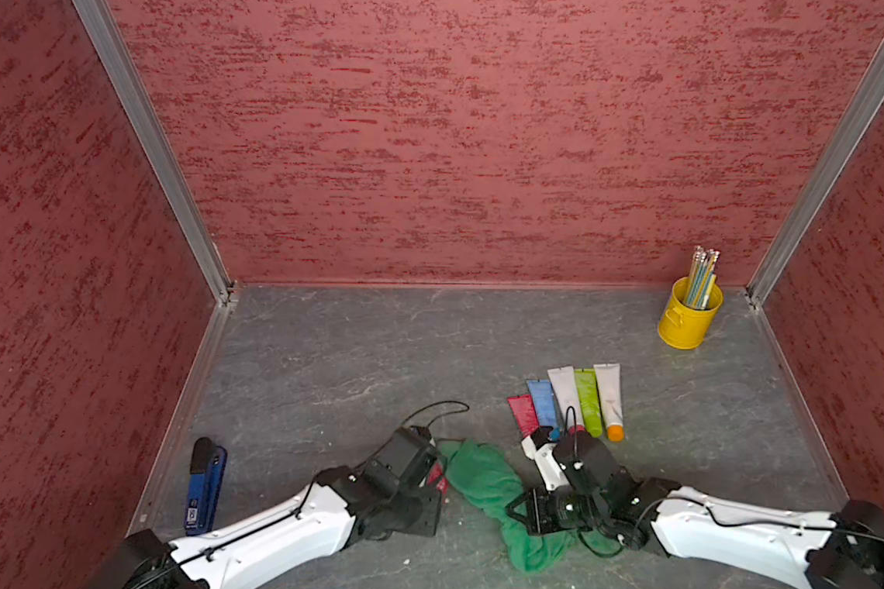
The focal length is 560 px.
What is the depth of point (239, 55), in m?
0.882
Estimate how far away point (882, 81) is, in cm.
89.7
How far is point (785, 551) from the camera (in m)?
0.489
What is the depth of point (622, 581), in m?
0.849
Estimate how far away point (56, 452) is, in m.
0.771
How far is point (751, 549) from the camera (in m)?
0.522
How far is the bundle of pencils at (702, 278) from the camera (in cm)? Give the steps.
Endpoints: (695, 307), (708, 249)
True size ≈ 11.2 cm
Apparent size = √((708 - 695)² + (307 - 249)²) = 59 px
Distance from the camera = focal length · true size / apparent size = 560 · 11.2 / 59 = 106.3 cm
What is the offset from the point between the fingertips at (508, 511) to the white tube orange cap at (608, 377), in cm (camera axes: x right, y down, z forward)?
20.9, -19.2, 21.6
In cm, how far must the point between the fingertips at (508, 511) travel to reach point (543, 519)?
10.4
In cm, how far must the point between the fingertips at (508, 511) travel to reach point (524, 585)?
10.8
